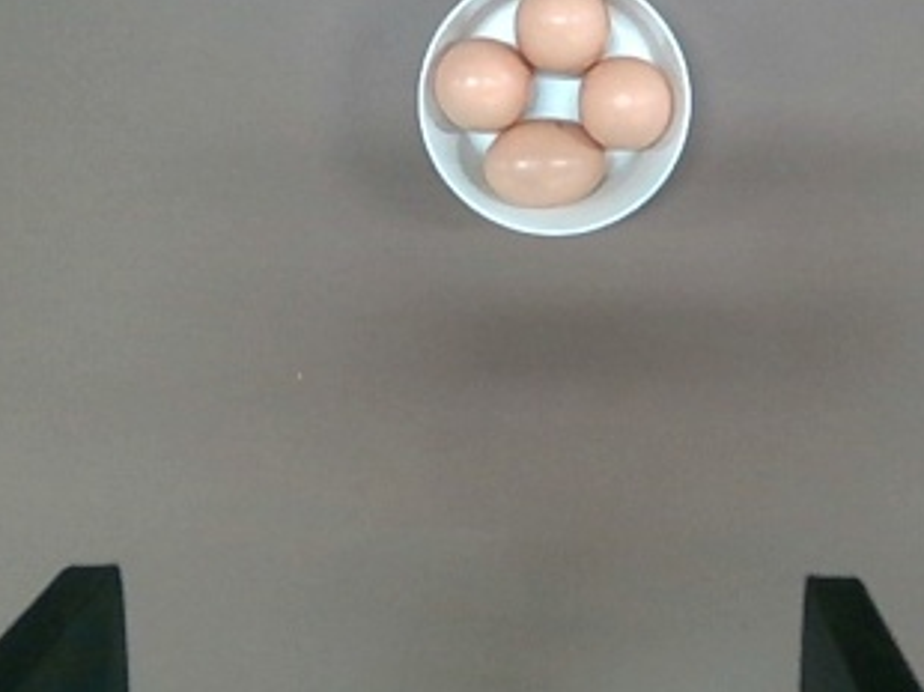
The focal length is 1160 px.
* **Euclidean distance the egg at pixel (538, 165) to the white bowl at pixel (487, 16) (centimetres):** 7
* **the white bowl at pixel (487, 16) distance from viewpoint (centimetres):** 53
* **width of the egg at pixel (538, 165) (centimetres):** 5
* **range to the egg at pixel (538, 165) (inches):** 20
